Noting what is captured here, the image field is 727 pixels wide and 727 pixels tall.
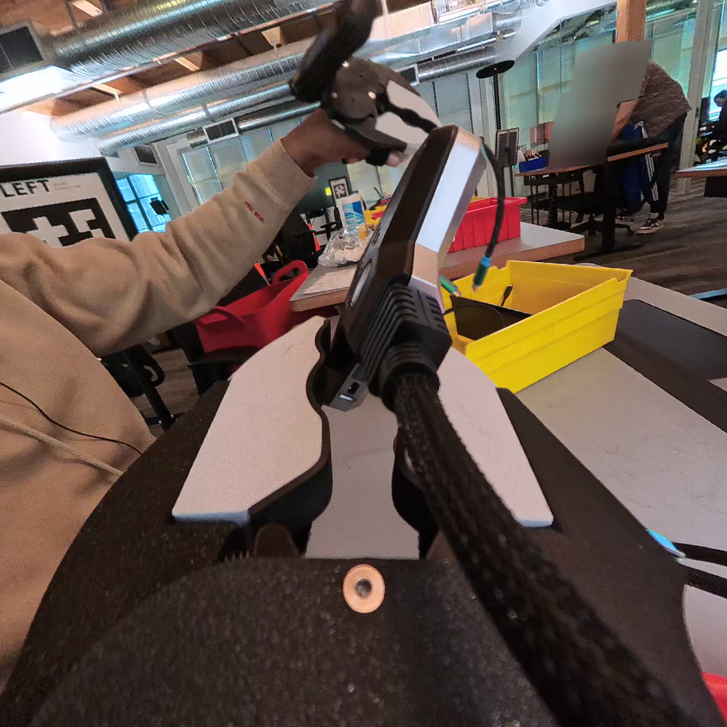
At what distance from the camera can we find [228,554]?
6.1cm

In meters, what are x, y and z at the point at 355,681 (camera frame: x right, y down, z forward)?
(-0.001, 0.037, 0.043)

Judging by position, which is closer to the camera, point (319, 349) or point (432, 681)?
point (432, 681)

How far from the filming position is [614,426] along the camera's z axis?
1.190ft

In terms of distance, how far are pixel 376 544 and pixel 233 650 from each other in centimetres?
29.0

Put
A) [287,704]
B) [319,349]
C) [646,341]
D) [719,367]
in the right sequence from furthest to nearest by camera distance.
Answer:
1. [646,341]
2. [719,367]
3. [319,349]
4. [287,704]

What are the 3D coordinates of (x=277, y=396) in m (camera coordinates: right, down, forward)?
(-0.022, 0.008, 0.090)

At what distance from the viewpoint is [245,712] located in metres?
0.041

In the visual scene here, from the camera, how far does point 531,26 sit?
4.546 m

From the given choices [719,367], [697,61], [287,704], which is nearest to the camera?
[287,704]

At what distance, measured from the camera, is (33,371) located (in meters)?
0.349

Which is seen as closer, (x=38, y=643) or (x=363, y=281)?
(x=38, y=643)

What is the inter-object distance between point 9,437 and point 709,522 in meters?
0.572

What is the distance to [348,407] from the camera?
131 mm

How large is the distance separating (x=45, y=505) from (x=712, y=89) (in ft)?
22.506

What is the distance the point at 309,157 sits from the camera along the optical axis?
42.1cm

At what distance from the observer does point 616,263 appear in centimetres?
282.8

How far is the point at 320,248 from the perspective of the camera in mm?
4003

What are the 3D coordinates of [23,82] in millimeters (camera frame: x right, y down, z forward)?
(-3085, -2557, 3033)

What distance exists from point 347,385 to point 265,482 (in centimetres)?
5.6

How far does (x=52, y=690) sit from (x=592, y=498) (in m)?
0.086

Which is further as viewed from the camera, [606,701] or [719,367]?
[719,367]

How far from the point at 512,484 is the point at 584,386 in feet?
1.421
